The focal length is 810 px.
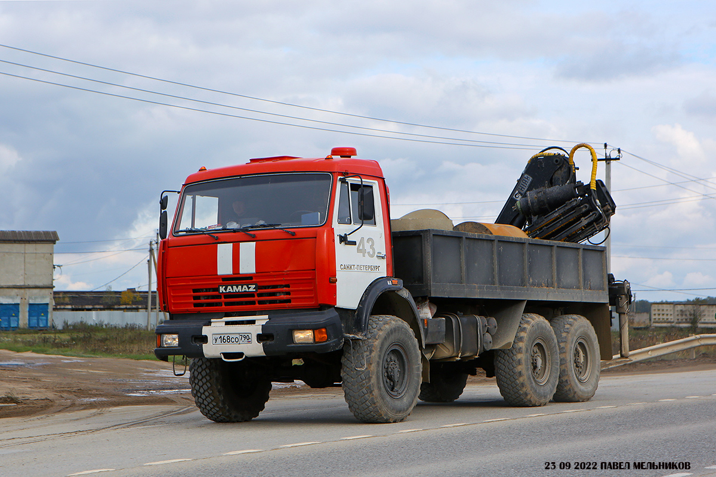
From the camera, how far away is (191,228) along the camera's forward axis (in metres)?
9.95

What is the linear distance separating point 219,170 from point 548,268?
586cm

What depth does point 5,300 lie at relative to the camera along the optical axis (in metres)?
59.7

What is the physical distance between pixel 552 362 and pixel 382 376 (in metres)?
4.31

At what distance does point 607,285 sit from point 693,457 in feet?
25.8

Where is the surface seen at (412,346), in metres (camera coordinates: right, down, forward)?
(0.69, 1.37, 10.27)

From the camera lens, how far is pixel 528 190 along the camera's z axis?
48.6ft

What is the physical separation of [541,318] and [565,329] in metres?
0.76

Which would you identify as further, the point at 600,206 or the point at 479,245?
the point at 600,206

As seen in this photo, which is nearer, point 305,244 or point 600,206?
point 305,244

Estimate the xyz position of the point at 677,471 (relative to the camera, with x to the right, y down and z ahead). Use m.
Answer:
(2.60, 1.90, 6.57)

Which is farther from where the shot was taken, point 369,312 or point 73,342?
point 73,342

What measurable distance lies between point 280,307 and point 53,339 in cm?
3408

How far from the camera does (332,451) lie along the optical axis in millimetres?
7727

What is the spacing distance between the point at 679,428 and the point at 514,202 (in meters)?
6.41

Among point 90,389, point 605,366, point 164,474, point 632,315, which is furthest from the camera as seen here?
point 632,315

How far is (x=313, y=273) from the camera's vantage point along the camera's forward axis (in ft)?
30.0

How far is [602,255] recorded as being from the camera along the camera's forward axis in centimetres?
1488

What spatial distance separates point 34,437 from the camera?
9.56 metres

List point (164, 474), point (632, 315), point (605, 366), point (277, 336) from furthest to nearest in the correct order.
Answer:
point (632, 315)
point (605, 366)
point (277, 336)
point (164, 474)

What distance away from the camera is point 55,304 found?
74.9 metres

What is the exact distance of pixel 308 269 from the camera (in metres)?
9.16

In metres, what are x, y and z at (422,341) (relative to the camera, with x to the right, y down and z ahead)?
(0.86, 1.37, 10.69)
